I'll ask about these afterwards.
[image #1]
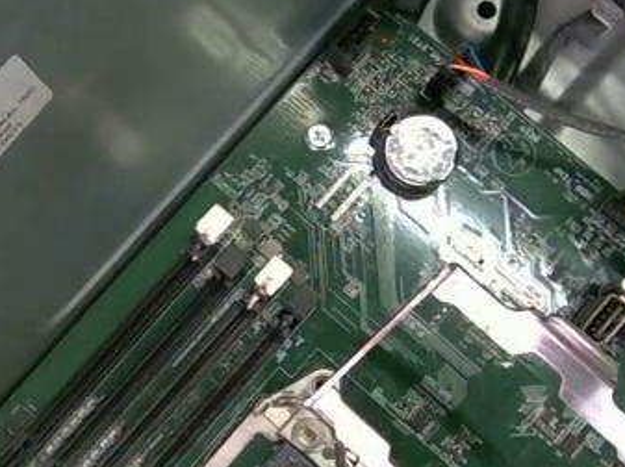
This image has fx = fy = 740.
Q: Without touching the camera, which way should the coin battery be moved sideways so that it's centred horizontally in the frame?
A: left
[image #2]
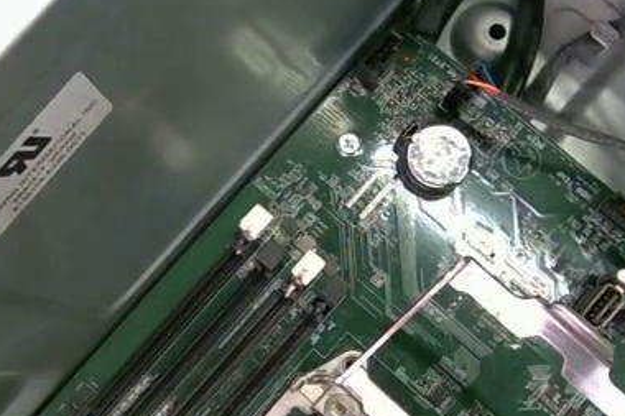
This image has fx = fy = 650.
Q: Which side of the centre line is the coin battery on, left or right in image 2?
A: right
